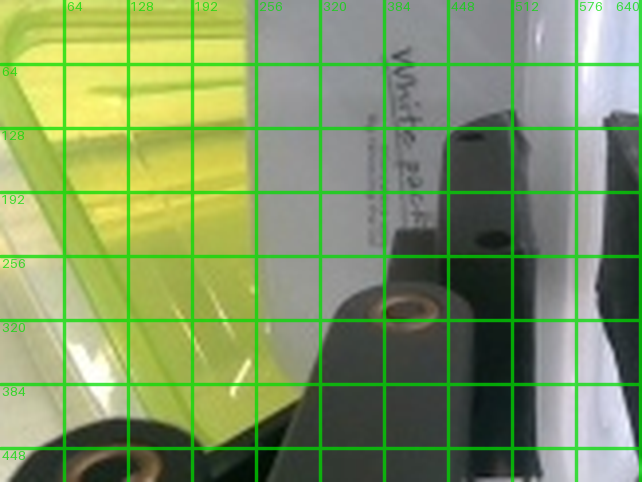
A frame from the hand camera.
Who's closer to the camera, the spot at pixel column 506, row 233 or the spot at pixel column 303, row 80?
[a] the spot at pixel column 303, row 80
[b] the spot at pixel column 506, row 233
[b]
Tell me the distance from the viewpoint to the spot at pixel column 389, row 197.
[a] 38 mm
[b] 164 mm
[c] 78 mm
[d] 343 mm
[b]
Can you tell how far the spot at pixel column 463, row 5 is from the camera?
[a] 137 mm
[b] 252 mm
[a]
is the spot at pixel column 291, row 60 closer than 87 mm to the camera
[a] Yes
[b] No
[b]
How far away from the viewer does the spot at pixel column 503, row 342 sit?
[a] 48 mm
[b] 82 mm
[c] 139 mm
[b]
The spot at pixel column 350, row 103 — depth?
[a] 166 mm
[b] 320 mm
[a]
